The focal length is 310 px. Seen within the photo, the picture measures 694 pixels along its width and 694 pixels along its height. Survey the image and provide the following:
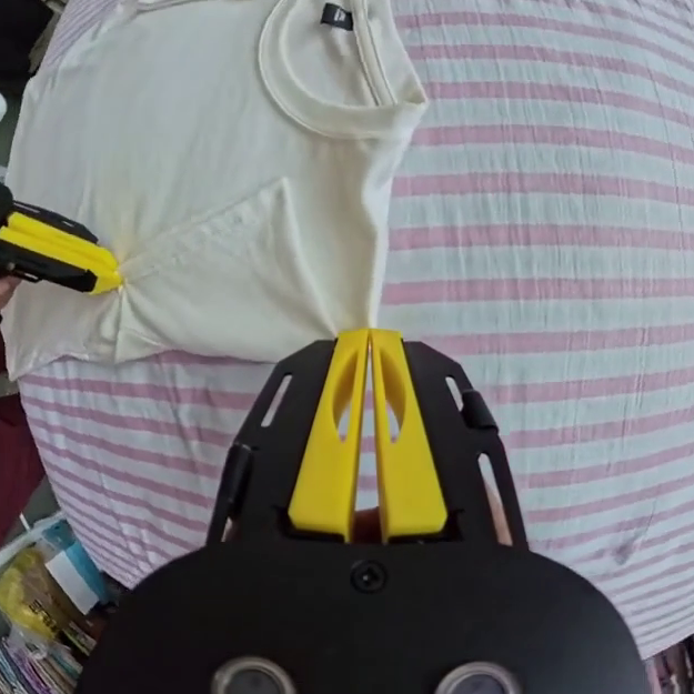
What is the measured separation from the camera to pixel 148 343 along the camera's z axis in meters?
0.291

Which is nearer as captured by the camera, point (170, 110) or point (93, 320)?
point (170, 110)

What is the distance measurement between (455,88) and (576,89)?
11.1 centimetres

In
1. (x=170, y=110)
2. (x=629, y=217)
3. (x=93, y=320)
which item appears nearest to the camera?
(x=629, y=217)

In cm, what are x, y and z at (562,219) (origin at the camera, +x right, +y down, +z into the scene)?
(16.8, -10.0, 19.5)

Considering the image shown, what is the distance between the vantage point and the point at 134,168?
27.2 cm

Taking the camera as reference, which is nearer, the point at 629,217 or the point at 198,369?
the point at 629,217

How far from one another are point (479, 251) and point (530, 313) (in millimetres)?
64

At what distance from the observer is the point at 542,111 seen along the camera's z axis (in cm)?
17.8

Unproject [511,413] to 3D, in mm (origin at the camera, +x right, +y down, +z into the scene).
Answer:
(137, 57, 234)

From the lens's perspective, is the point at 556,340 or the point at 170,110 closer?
the point at 556,340

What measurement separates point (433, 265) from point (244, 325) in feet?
0.542

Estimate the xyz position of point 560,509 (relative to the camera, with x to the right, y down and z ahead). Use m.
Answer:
(0.205, 0.161, 0.236)

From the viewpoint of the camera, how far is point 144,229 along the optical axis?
28.2 cm

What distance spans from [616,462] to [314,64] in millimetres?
465

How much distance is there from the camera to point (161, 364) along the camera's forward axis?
1.019ft

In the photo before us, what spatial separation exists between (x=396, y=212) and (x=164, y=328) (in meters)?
0.245

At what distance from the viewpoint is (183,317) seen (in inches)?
10.97

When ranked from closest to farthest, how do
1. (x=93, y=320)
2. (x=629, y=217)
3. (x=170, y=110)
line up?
(x=629, y=217)
(x=170, y=110)
(x=93, y=320)

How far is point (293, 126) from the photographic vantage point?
22.6cm

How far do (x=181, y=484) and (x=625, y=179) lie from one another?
1.822 ft

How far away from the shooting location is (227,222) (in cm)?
25.6

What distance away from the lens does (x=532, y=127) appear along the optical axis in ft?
0.605
